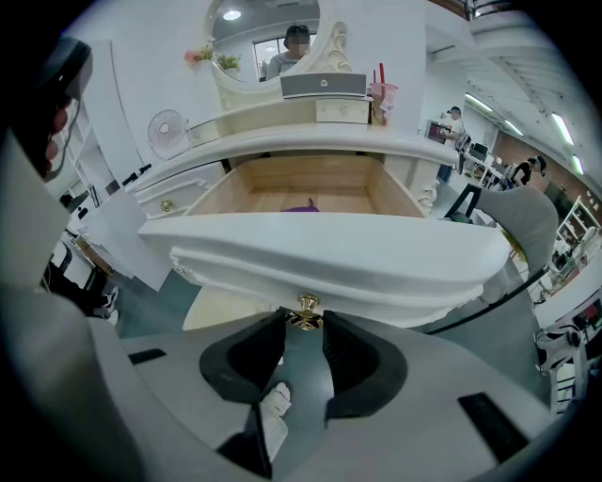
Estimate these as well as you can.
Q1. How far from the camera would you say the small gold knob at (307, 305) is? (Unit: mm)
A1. I'd say 109 mm.

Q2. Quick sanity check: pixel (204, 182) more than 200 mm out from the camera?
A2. Yes

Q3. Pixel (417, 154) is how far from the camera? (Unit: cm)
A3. It's 19.0 cm away.

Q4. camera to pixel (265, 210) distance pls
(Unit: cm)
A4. 29.7 cm or so.

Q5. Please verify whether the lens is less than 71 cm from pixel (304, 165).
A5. Yes

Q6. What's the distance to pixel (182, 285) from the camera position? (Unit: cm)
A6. 84.1 cm or so.

